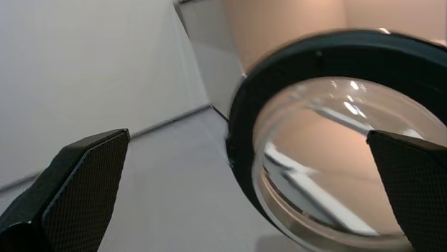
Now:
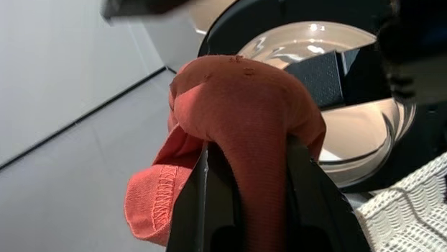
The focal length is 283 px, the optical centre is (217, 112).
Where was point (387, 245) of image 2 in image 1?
out of view
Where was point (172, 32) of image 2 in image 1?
[221, 72]
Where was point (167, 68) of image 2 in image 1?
[211, 107]
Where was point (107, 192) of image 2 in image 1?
[131, 218]
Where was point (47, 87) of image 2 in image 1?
[100, 107]
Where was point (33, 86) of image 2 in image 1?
[89, 105]
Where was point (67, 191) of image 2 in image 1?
hidden
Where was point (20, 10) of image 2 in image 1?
[93, 38]
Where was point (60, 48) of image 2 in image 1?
[119, 74]
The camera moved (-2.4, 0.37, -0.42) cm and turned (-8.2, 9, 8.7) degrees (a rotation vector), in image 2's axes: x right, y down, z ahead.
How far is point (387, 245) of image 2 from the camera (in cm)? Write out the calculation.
Same point in image 1: out of view, so can't triangulate
Estimated depth ≈ 33.7 cm
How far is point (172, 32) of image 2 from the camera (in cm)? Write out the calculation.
Same point in image 1: (221, 72)
Lens distortion: small
With the camera's turn undone = (221, 72) rotated by (8.2, -9, -8.7) degrees = (166, 32)
Parallax in x = 166 − 172 = -6 px, too small to triangulate
Estimated depth ≈ 131.9 cm
